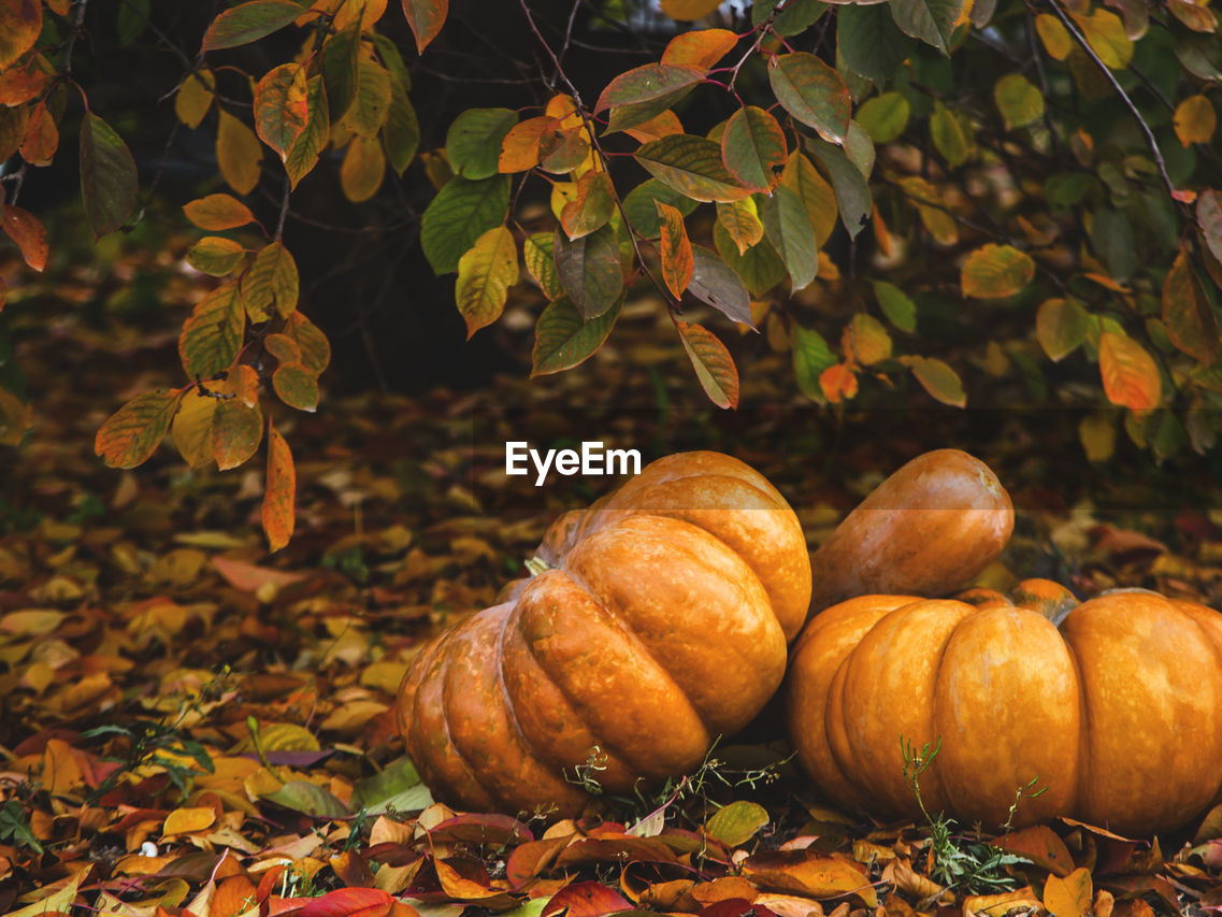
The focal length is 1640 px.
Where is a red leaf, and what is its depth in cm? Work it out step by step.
Position in the image: (276, 489)
Edge pixels: (272, 423), (281, 547)
Span in pixels = √((281 - 272)² + (547 - 423)²) = 124 px
Actual span ≈ 7.6 cm
Depth = focal length · actual span / span in pixels = 1640 · 7.6 / 124 = 100.5 cm
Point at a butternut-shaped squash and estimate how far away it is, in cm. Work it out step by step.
Position in the image: (916, 532)
Edge pixels: (813, 588), (1003, 486)
Span in pixels = √((1003 - 813)² + (588 - 486)²) = 216 px
Actual span ≈ 16.1 cm
Depth = focal length · actual span / span in pixels = 1640 · 16.1 / 216 = 122.2 cm
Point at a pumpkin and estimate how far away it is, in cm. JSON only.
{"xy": [1032, 705], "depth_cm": 105.2}
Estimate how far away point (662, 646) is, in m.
1.090
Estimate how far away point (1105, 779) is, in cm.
106.5
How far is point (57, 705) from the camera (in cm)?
138.0
